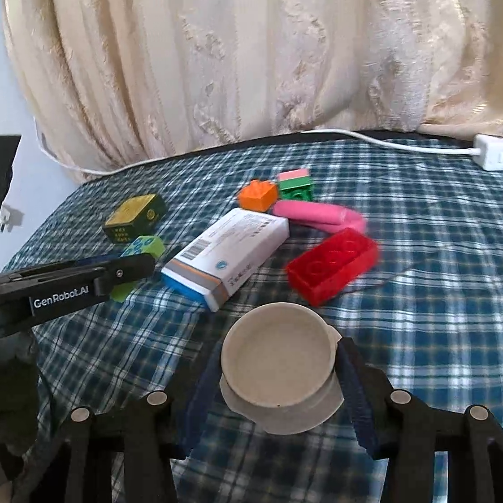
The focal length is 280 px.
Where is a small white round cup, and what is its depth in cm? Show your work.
Position in the image: (277, 361)
Edge pixels: (221, 371), (334, 366)
Apparent size = sqrt((334 - 221)^2 + (371 - 366)^2) = 113 px
True size ≈ 4.6 cm
Depth = focal length * true size / apparent size = 280 * 4.6 / 113 = 11.4 cm
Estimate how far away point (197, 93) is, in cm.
41.1
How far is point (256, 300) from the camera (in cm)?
20.7
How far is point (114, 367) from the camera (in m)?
0.181
